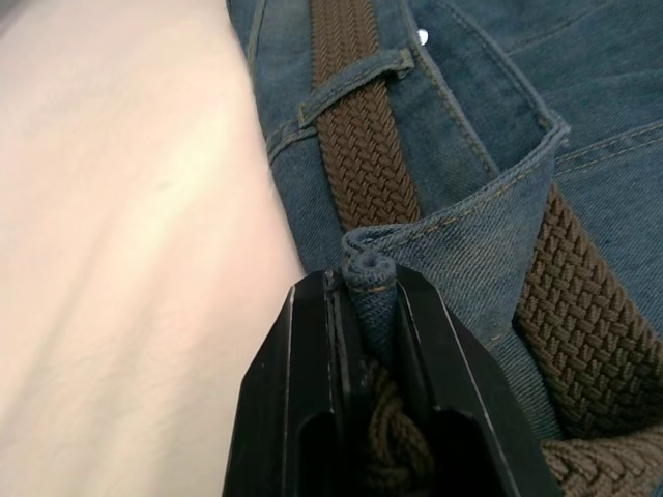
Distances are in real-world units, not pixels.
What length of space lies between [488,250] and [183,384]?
0.116m

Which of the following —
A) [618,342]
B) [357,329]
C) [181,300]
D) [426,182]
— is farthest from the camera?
[181,300]

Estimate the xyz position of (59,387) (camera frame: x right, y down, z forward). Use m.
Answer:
(-0.106, 0.058, 0.159)

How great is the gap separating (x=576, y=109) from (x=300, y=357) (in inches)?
5.31

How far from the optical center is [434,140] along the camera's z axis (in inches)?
5.19

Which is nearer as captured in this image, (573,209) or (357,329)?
(357,329)

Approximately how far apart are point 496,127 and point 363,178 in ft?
0.150

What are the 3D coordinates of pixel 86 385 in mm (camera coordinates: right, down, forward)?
(-94, 56, 156)

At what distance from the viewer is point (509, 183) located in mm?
96

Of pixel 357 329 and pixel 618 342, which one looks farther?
pixel 618 342

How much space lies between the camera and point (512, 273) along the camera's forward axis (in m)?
0.100

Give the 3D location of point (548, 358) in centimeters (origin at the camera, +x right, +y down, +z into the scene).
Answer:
(5.4, 2.9, 9.9)

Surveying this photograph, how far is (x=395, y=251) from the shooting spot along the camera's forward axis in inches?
3.46

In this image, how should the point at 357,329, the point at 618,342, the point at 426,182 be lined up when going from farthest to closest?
the point at 426,182 > the point at 618,342 > the point at 357,329

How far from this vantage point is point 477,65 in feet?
0.482

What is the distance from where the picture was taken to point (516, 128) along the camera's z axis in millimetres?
126

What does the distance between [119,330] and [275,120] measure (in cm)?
10.9

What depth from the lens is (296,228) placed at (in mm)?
145

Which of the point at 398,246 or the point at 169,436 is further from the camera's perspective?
the point at 169,436

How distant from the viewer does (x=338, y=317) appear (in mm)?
70

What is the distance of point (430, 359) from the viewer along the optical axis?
2.40 inches

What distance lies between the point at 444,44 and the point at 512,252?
10.2cm

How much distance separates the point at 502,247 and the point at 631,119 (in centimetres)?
8.0
